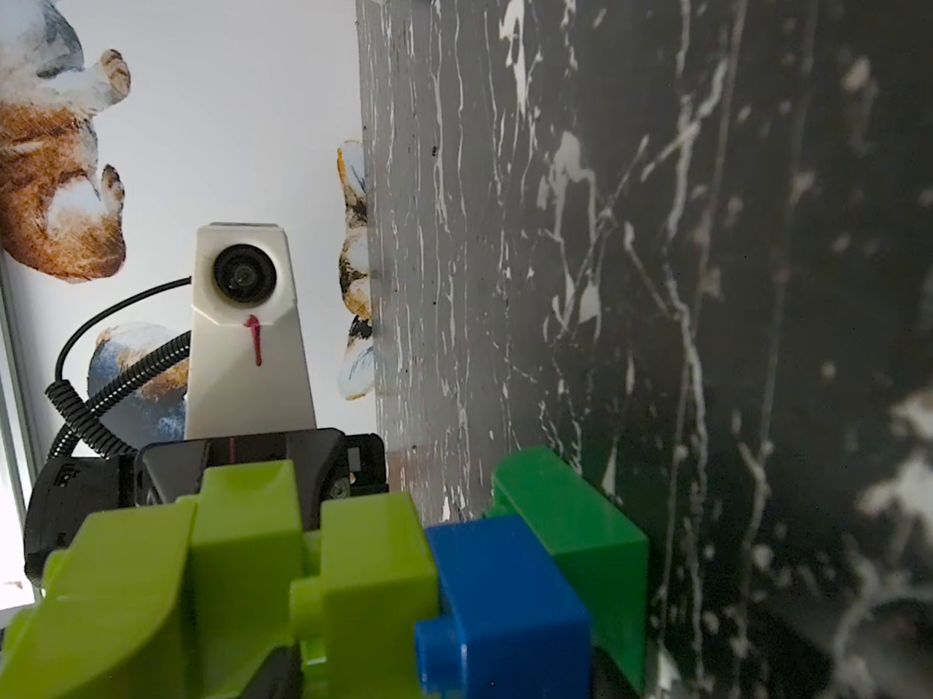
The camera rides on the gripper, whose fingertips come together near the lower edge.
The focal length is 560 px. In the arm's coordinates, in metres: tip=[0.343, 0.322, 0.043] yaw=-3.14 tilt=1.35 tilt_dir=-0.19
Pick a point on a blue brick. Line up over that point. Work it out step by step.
Blue brick: pixel (502, 655)
Going straight down, the gripper lands at: (448, 674)
Offset right in the image ≈ 0.015 m
Offset up in the image ≈ 0.016 m
Image right, in the arm's axes = (cos(yaw), sin(yaw)) = (cos(-3.14), sin(-3.14)) = (-1.000, -0.002)
Image up, in the arm's axes = (-sin(yaw), cos(yaw)) = (0.002, -1.000)
Move = offset right × image right + offset up × image up = 0.015 × (-1.000, -0.002) + 0.016 × (0.002, -1.000) = (-0.015, -0.016) m
Goal = tip + move = (0.343, 0.322) + (-0.015, -0.016) = (0.328, 0.306) m
Distance to move = √((-0.015)² + (-0.016)²) = 0.022 m
Lined up to begin with (within 0.02 m)? 0.022 ≥ 0.02, so no
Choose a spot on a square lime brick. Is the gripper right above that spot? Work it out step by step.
Square lime brick: pixel (243, 569)
Going straight down, the gripper lands at: (448, 674)
Offset right in the image ≈ -0.012 m
Offset up in the image ≈ 0.016 m
Image right, in the arm's axes = (cos(yaw), sin(yaw)) = (cos(-3.14), sin(-3.14)) = (-1.000, -0.002)
Image up, in the arm's axes = (-sin(yaw), cos(yaw)) = (0.002, -1.000)
Move = offset right × image right + offset up × image up = -0.012 × (-1.000, -0.002) + 0.016 × (0.002, -1.000) = (0.012, -0.016) m
Goal = tip + move = (0.343, 0.322) + (0.012, -0.016) = (0.355, 0.306) m
Distance to move = √(0.012² + (-0.016)²) = 0.02000 m
Lined up (within 0.02 m)? 0.02000 ≥ 0.02, so no
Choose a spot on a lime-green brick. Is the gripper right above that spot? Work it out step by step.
Lime-green brick: pixel (359, 607)
Going straight down, the gripper lands at: (448, 674)
Offset right in the image ≈ 0.002 m
Offset up in the image ≈ 0.017 m
Image right, in the arm's axes = (cos(yaw), sin(yaw)) = (cos(-3.14), sin(-3.14)) = (-1.000, -0.002)
Image up, in the arm's axes = (-sin(yaw), cos(yaw)) = (0.002, -1.000)
Move = offset right × image right + offset up × image up = 0.002 × (-1.000, -0.002) + 0.017 × (0.002, -1.000) = (-0.002, -0.017) m
Goal = tip + move = (0.343, 0.322) + (-0.002, -0.017) = (0.341, 0.305) m
Distance to move = √((-0.002)² + (-0.017)²) = 0.017 m
Lined up (within 0.02 m)? 0.017 < 0.02, so yes
